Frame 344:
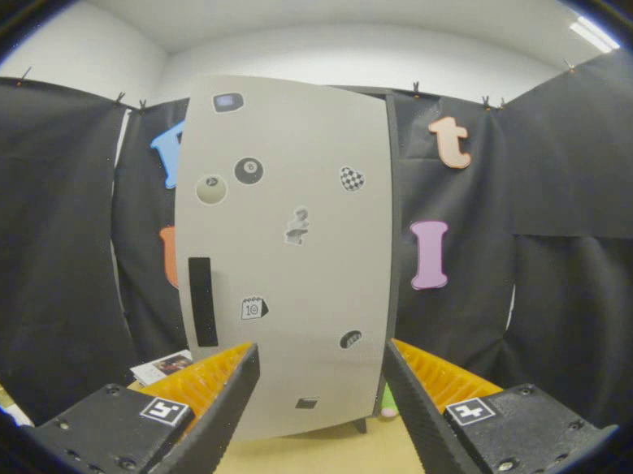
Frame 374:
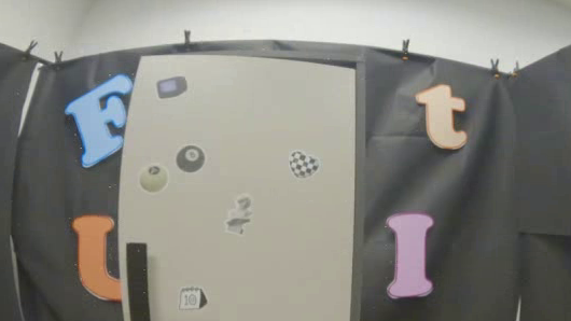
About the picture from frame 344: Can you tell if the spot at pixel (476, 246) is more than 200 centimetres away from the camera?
no

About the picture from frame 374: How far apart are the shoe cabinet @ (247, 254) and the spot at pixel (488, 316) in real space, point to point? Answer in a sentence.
I get 97.8 centimetres.

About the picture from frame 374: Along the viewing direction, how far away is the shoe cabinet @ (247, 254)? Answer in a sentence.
It's roughly 41.0 centimetres from the lens.

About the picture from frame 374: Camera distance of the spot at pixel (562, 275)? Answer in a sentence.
It's roughly 77.1 centimetres from the lens.

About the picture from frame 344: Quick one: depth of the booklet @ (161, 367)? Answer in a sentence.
The depth is 61.7 centimetres.

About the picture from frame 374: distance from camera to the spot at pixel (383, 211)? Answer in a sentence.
The spot at pixel (383, 211) sits about 103.4 centimetres away.

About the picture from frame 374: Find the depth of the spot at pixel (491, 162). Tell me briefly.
About 107.5 centimetres.

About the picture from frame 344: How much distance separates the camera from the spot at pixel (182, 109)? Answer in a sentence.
Its depth is about 92.3 centimetres.

